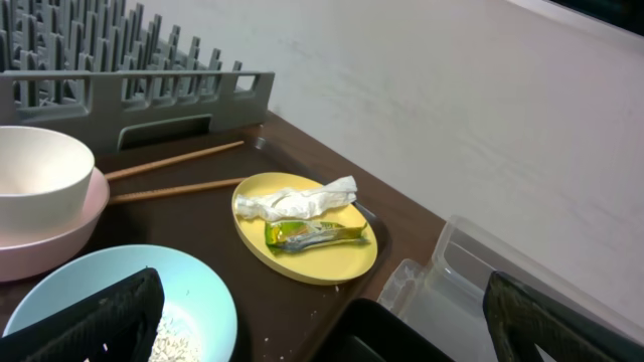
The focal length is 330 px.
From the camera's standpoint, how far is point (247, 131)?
1.886 feet

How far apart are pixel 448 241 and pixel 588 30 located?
1.246 ft

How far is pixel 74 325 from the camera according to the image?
66 mm

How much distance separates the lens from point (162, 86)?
40.2cm

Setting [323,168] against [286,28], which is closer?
[323,168]

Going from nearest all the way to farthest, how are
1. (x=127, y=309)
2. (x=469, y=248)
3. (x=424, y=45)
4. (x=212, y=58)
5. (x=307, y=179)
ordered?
1. (x=127, y=309)
2. (x=469, y=248)
3. (x=307, y=179)
4. (x=424, y=45)
5. (x=212, y=58)

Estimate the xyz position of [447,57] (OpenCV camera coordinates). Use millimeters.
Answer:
(209, -198, 529)

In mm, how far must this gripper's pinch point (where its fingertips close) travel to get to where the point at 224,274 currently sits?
233

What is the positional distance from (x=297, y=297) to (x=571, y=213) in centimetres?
45.8

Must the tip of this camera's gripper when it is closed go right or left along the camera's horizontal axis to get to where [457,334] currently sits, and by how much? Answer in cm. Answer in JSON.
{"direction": "right", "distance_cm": 14.7}

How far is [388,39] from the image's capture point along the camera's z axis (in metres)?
0.562

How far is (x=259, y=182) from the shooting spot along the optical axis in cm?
42.2

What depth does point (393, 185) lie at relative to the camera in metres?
0.622

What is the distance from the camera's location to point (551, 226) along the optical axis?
520 millimetres

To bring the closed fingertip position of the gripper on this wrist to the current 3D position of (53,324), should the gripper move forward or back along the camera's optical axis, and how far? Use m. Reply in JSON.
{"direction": "back", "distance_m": 0.029}

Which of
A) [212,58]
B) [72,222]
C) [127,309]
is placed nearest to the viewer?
[127,309]

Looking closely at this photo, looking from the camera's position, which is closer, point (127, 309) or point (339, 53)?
point (127, 309)

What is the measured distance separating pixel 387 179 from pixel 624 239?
1.195 ft

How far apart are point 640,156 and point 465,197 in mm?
234

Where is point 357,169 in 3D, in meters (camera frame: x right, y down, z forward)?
(0.074, -0.019, 0.630)

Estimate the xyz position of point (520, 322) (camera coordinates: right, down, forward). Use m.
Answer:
(0.047, 0.033, 0.075)

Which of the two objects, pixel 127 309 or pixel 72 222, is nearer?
pixel 127 309

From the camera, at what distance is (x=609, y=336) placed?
6.2cm

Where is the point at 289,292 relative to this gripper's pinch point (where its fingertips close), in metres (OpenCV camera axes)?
(-0.029, 0.075, 0.222)

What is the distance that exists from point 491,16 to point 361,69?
21.6 centimetres

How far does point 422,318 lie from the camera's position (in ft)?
1.120

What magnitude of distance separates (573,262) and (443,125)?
11.90 inches
